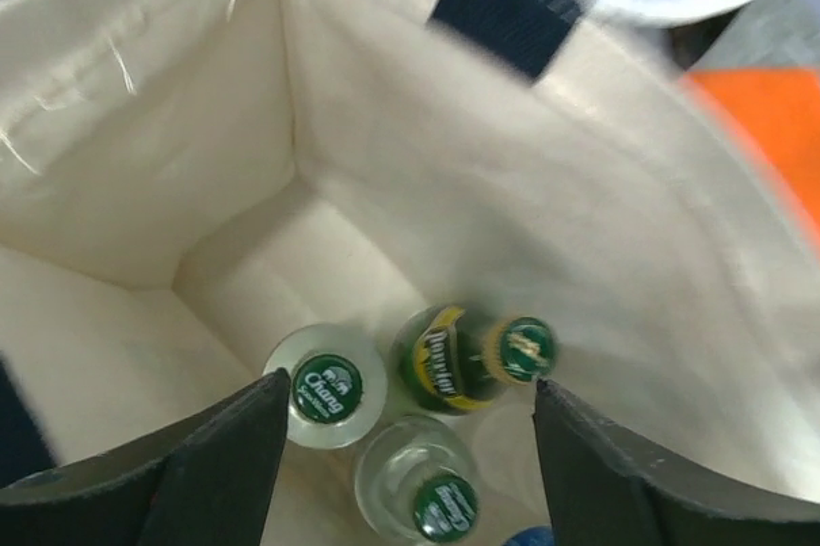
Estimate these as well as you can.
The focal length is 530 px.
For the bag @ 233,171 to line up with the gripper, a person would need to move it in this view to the right.
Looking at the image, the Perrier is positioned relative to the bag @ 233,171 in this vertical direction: down.
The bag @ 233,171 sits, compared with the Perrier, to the left in the photo.
